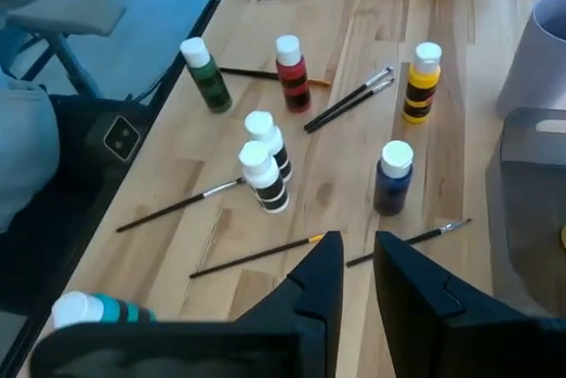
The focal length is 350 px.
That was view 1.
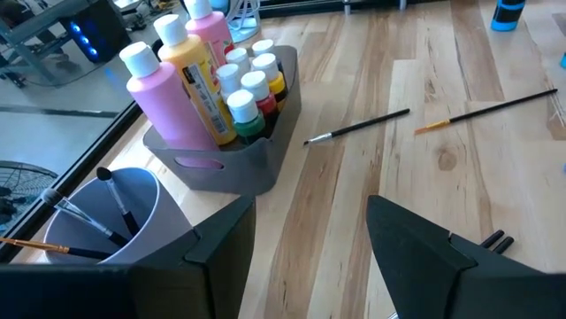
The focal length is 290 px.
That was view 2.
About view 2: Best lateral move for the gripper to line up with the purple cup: left.
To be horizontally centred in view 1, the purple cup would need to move left.
